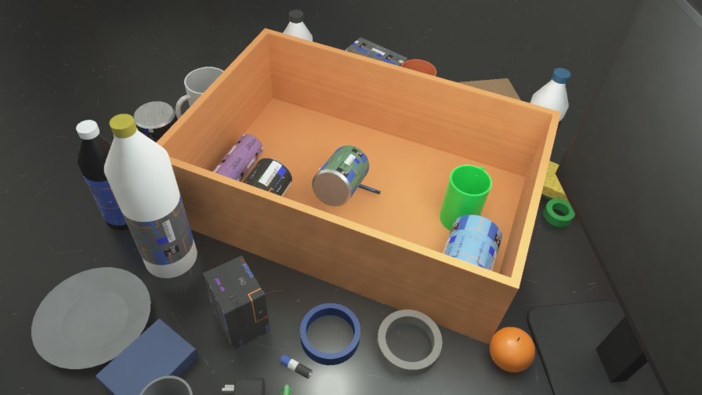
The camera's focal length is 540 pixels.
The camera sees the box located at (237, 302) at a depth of 29.9 inches.
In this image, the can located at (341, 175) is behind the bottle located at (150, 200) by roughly 6.4 inches.
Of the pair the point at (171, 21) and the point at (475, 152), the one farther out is the point at (171, 21).
